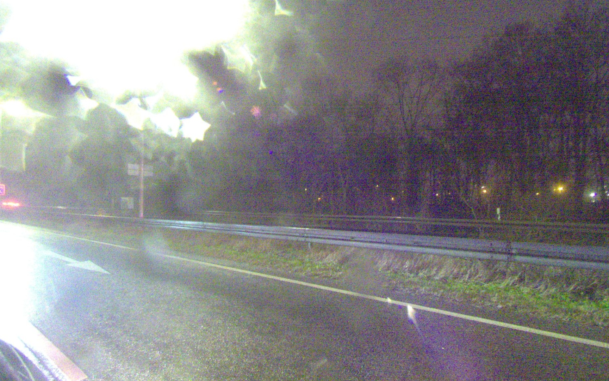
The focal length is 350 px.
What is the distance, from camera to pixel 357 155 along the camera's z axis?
25.9 m

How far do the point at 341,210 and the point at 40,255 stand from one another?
762 inches

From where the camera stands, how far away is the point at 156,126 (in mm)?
48439

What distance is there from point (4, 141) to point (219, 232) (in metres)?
35.5

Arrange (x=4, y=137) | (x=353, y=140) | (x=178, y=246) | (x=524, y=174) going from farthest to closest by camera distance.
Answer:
(x=4, y=137) > (x=524, y=174) > (x=353, y=140) > (x=178, y=246)

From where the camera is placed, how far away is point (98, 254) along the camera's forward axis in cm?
926

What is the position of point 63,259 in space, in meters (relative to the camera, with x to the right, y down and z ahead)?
(-5.95, 1.66, 8.65)

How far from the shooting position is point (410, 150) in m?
42.1

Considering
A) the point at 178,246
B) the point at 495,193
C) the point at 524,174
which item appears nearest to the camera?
the point at 178,246

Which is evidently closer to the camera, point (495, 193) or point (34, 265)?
point (34, 265)

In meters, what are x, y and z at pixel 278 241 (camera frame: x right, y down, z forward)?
(-0.68, 1.31, 9.29)

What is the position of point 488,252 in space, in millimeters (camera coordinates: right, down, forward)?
(2836, 920, 5427)

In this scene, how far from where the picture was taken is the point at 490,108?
25.8 m

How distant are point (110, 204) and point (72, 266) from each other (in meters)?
49.4

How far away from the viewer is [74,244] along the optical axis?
1165 centimetres

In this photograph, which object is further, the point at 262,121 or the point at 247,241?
the point at 262,121

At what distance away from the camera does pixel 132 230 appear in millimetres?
13769

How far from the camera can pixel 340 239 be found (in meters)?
7.24

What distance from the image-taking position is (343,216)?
23.8 meters

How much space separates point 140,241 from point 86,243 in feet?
5.30

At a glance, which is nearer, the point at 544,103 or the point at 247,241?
the point at 247,241

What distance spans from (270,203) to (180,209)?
11.3 m

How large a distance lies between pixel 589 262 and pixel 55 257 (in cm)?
1114
